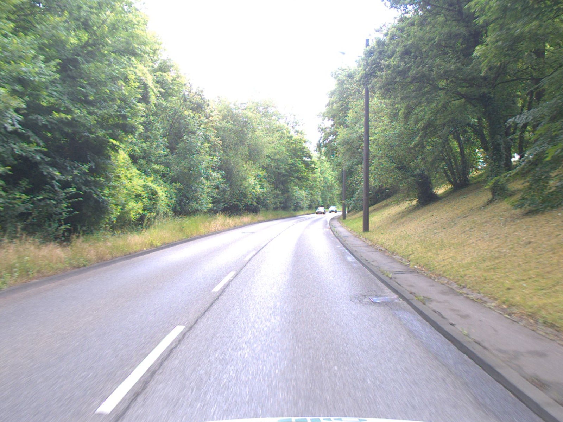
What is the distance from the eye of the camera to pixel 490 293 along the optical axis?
358 inches

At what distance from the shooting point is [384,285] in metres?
11.4

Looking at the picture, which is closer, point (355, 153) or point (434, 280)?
point (434, 280)

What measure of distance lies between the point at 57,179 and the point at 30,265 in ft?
14.9

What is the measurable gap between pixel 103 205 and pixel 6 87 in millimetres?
7056

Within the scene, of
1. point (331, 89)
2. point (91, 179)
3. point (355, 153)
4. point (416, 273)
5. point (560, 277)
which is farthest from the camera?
point (331, 89)

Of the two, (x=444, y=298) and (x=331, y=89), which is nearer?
(x=444, y=298)

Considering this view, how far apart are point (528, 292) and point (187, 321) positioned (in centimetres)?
499

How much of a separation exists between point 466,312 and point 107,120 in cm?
1168

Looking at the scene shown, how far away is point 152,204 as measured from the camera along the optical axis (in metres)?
23.6

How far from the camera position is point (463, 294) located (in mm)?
9238

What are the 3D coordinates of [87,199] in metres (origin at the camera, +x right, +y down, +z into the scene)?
(-5.56, -0.31, 16.36)

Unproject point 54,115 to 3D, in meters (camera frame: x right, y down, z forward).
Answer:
(-4.91, -1.97, 12.40)

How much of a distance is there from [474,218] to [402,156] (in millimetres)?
14537

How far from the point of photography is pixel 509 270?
33.4 ft

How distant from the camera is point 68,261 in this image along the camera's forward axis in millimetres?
12753

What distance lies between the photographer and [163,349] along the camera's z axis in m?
6.18

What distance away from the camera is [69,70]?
46.2 feet

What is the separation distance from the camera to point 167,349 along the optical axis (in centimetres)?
618

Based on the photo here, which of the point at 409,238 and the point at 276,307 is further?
the point at 409,238

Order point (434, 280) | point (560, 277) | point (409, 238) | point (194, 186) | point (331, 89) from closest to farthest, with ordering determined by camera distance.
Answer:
point (560, 277) → point (434, 280) → point (409, 238) → point (194, 186) → point (331, 89)

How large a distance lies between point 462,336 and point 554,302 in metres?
1.87

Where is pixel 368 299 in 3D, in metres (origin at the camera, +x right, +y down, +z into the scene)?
(1.48, 1.44, 9.60)
